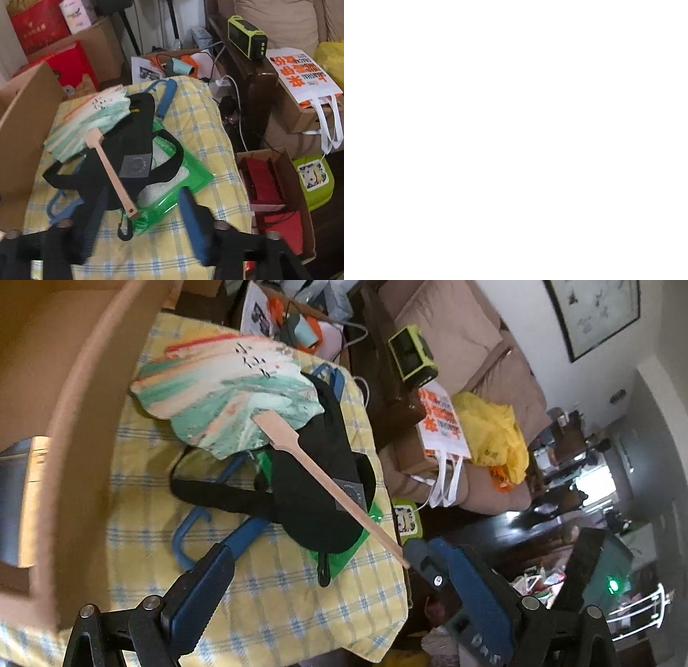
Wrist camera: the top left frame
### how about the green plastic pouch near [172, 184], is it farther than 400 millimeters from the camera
Nope

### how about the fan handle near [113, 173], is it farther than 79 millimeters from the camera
Yep

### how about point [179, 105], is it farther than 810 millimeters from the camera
Nope

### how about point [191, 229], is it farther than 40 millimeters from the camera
Yep

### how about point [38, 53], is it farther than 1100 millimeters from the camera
Nope

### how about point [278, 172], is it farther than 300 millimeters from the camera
Yep

